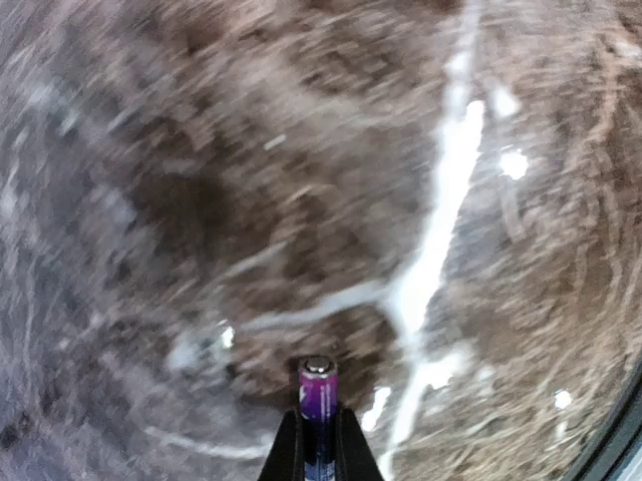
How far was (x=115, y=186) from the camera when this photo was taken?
84 mm

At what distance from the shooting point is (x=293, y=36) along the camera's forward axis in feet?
0.247

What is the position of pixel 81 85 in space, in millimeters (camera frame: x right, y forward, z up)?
(-68, 78, 46)

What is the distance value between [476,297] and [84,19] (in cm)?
14.3

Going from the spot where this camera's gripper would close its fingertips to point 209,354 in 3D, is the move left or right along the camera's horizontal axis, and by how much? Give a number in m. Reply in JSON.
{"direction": "left", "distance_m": 0.032}

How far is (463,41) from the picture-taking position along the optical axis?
0.242 feet

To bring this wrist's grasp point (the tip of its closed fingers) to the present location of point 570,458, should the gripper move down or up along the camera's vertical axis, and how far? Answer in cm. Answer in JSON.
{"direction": "down", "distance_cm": 4.1}

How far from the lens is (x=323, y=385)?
3.37 inches

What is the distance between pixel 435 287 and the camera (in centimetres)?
8.6

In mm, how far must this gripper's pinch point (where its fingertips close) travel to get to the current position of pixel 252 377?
25

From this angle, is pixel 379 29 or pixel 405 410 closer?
pixel 379 29

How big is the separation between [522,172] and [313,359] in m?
0.076

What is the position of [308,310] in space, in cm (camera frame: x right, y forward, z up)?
(-0.1, 8.9, -1.8)

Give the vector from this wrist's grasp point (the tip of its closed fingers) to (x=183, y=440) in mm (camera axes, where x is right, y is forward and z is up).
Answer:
(-47, 8, -15)

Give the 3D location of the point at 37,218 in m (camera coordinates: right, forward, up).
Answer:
(-0.089, 0.086, 0.007)

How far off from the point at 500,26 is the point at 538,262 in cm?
6.7

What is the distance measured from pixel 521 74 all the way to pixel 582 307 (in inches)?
2.93

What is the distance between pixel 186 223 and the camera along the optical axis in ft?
0.280

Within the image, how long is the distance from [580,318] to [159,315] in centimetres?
13.2

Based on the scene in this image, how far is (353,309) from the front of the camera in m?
0.088

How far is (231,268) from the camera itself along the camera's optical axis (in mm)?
87

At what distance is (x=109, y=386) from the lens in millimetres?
97

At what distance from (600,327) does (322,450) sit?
10.2 cm
